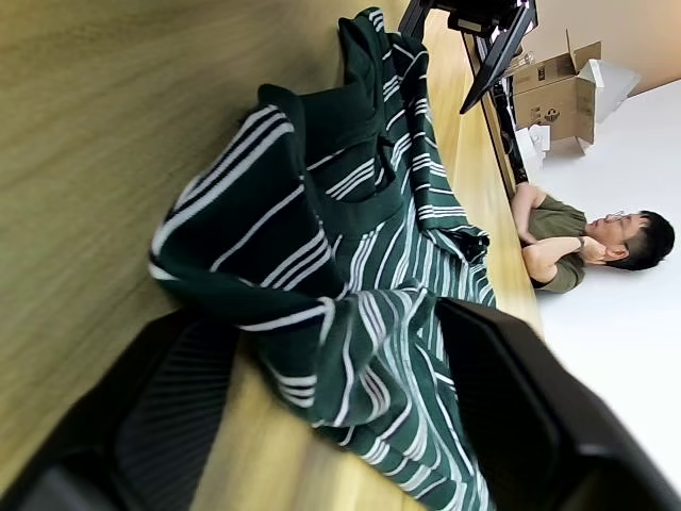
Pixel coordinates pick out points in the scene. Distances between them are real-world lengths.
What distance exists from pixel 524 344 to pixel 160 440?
0.239ft

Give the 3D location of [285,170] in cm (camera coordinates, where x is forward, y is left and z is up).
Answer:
(9.6, 1.6, 3.1)

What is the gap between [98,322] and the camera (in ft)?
0.237

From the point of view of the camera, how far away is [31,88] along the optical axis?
70 mm

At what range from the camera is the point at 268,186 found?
0.312 ft

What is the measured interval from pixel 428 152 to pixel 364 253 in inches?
5.06

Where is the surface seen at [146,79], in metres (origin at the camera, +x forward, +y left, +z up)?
(0.093, 0.056, 0.057)

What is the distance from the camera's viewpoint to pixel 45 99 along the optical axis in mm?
72

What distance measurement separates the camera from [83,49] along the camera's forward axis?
0.080 meters

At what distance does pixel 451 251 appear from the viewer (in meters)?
0.266

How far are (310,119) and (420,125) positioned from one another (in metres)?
0.139

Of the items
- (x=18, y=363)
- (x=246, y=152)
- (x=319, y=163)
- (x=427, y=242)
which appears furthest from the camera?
(x=427, y=242)

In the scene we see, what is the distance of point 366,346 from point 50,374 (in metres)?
0.088

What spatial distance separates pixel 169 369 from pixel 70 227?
1.57 inches

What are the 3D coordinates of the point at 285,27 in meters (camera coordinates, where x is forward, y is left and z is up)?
(0.156, 0.027, 0.120)

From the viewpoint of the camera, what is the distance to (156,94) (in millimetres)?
95

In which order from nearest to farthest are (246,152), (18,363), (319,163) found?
(18,363) → (246,152) → (319,163)

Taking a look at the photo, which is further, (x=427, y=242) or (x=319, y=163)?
(x=427, y=242)

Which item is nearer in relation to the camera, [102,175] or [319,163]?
[102,175]

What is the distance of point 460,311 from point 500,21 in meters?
0.304

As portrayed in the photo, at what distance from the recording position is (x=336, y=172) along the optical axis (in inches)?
5.62

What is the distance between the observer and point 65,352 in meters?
0.066
